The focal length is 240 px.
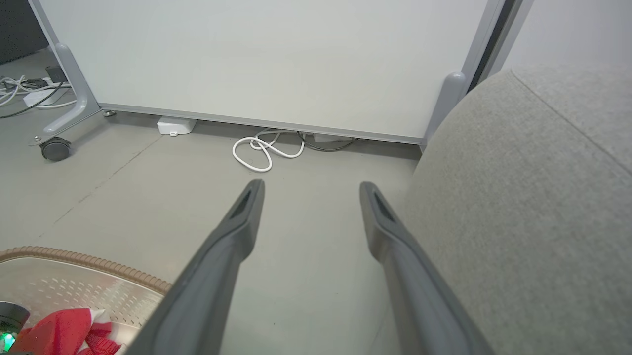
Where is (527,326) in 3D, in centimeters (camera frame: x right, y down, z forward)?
(10.0, 6.9, 10.6)

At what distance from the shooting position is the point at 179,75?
58.6 centimetres

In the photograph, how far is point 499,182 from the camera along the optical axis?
0.515 feet

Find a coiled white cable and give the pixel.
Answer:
(261, 150)

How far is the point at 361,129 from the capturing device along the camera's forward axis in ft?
1.973

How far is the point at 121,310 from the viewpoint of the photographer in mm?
290

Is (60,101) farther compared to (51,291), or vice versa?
(60,101)

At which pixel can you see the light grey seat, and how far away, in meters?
[533,207], 0.127 meters

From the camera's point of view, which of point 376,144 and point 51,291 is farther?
point 376,144

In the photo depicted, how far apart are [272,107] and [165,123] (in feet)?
1.115

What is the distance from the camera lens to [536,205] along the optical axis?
0.126 metres

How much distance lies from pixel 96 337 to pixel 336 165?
532 mm

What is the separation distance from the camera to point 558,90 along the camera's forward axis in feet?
0.532

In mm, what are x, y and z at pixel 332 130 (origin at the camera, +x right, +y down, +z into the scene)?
(49, -118, 616)

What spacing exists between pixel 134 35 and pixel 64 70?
267 millimetres

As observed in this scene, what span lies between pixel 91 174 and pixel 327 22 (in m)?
0.648

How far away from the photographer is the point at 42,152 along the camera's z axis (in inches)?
22.49

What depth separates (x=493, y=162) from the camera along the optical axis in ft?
0.555
